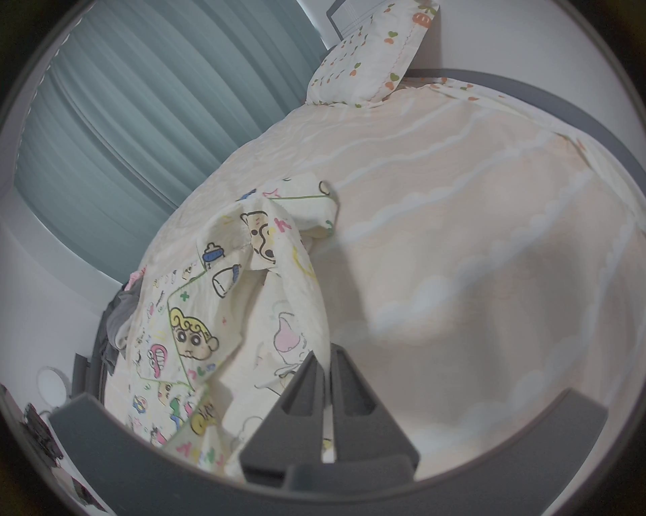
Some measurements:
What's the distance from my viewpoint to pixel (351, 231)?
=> 144 millimeters.
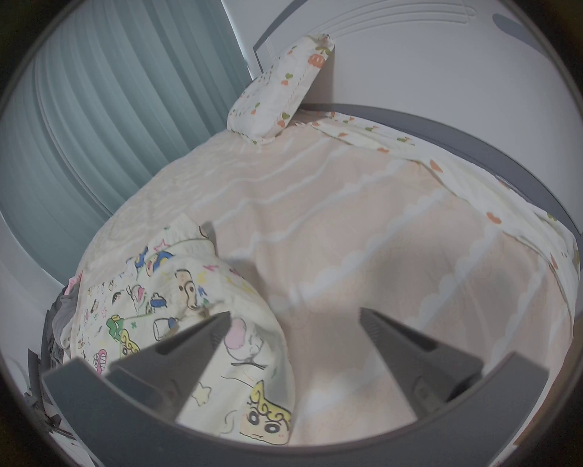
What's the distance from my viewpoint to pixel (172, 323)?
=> 122 millimeters.
